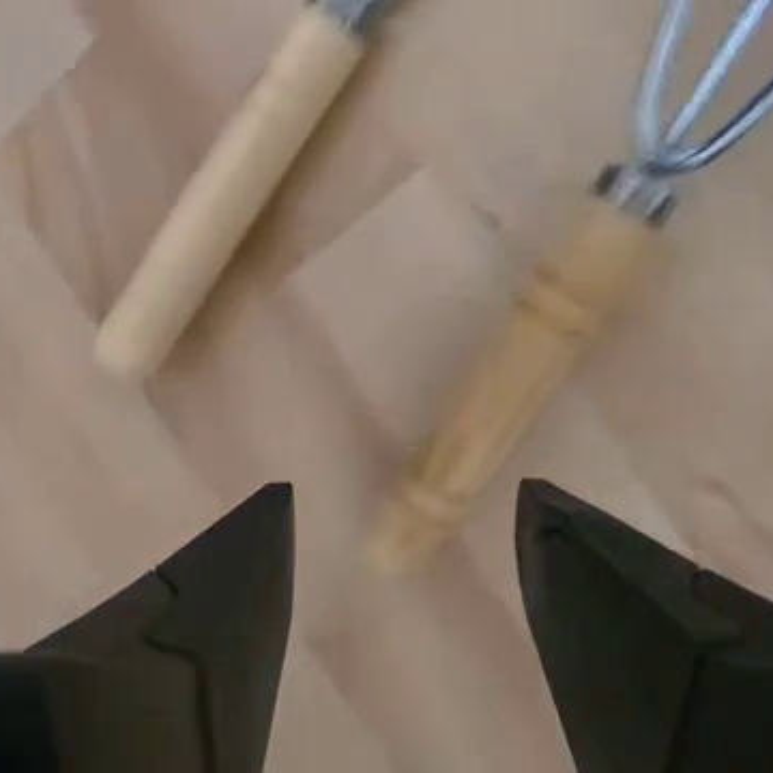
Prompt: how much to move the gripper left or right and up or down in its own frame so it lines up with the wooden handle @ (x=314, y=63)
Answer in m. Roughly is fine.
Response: It's 0.02 m left and 0.07 m up in the gripper's frame.

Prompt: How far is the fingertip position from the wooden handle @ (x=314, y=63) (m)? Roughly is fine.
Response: I'd put it at 0.10 m.

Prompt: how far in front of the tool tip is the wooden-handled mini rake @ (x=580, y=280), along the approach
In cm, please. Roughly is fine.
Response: Estimated 3 cm.

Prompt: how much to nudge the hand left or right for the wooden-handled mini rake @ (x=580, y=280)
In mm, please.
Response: It's 33 mm right.

